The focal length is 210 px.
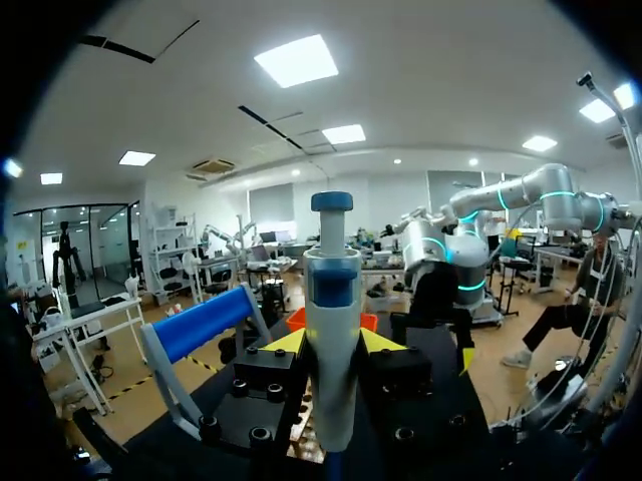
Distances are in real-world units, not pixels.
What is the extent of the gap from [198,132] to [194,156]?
964 mm

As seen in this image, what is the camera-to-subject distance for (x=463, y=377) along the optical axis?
401mm

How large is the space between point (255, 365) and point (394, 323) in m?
0.283

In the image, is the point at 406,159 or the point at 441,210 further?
the point at 406,159

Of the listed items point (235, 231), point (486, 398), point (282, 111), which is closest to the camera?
point (486, 398)

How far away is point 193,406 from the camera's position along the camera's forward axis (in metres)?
0.218

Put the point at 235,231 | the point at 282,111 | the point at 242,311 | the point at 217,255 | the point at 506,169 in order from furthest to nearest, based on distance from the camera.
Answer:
the point at 235,231
the point at 506,169
the point at 217,255
the point at 282,111
the point at 242,311

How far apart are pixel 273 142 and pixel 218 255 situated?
213.2 centimetres

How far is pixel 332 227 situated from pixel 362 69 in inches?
86.71

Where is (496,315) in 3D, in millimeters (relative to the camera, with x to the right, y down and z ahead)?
(1885, 737, 1824)

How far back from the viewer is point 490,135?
2464 millimetres

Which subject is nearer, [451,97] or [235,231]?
[451,97]

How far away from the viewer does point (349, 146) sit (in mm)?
3642

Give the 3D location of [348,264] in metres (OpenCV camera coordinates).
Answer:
(0.007, 0.005, 0.082)

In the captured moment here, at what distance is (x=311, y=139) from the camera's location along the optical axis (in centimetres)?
317.7

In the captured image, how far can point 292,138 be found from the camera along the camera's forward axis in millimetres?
3048

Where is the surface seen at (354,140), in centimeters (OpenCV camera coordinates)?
(39.9, -190.1, 331.3)

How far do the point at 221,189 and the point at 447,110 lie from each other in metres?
5.832

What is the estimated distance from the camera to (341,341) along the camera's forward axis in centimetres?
8.3

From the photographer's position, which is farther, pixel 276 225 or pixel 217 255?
pixel 276 225

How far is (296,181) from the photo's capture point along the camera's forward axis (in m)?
5.729

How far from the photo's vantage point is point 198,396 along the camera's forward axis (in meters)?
0.368

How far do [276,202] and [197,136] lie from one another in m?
3.707
